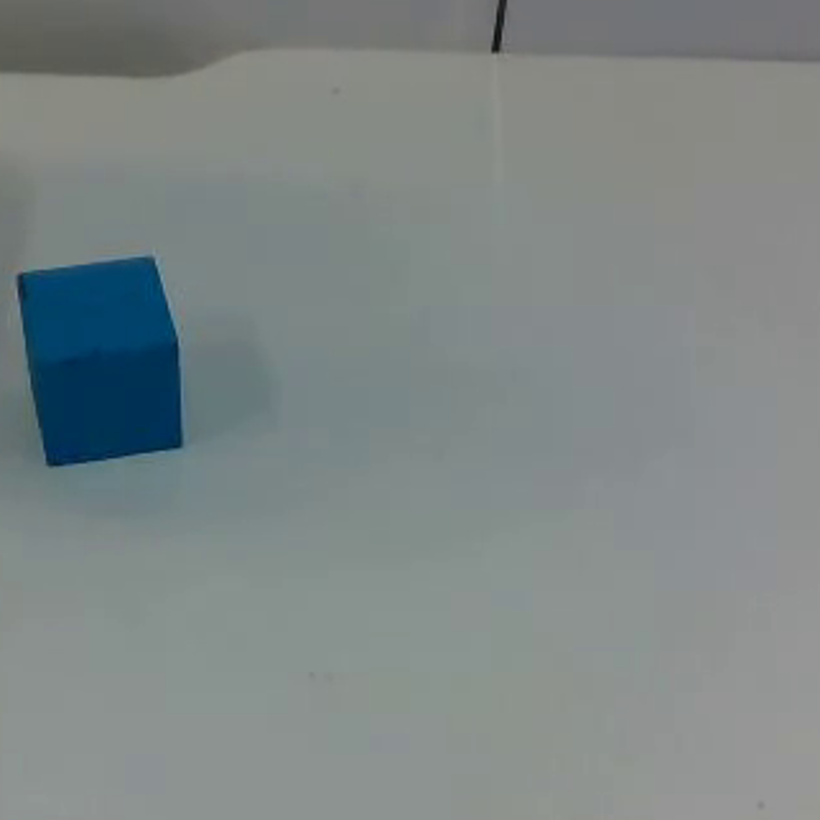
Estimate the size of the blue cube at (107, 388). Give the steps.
Actual size: about 6.6 cm
Edges: (90, 266), (117, 455)
Apparent size = sqrt((117 - 90)^2 + (455 - 266)^2) = 191 px
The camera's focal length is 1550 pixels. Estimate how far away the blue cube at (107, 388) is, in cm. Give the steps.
Depth = focal length * actual size / apparent size = 1550 * 6.6 / 191 = 53.6 cm
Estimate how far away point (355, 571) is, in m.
0.514
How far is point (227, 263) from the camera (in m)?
0.623
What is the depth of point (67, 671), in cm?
48.9
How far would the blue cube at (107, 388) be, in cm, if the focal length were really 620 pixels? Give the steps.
Depth = focal length * actual size / apparent size = 620 * 6.6 / 191 = 21.4 cm
